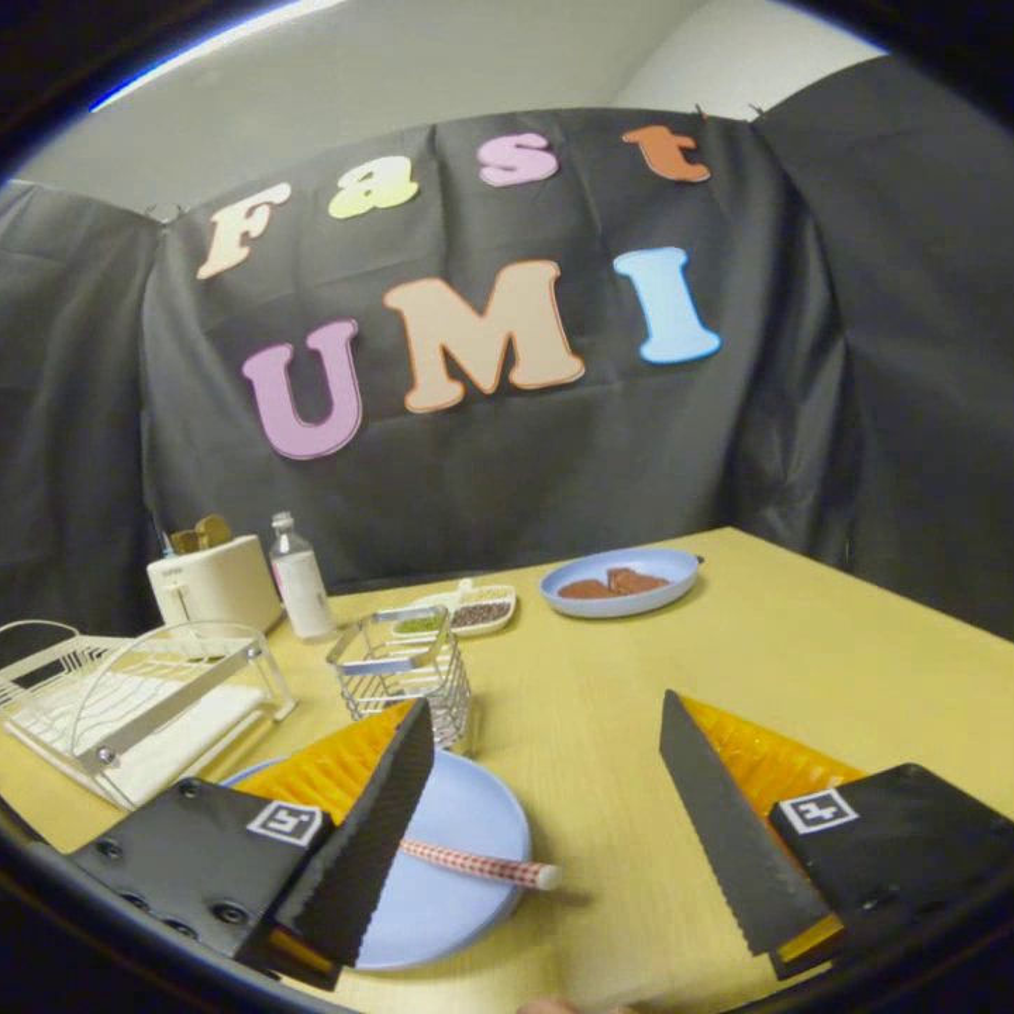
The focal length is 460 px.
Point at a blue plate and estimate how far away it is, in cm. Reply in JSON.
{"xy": [668, 565], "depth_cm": 57.8}
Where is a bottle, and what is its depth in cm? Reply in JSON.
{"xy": [292, 554], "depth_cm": 52.9}
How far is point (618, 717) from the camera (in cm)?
30.3
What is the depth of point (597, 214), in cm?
76.8
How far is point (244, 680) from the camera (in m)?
0.418
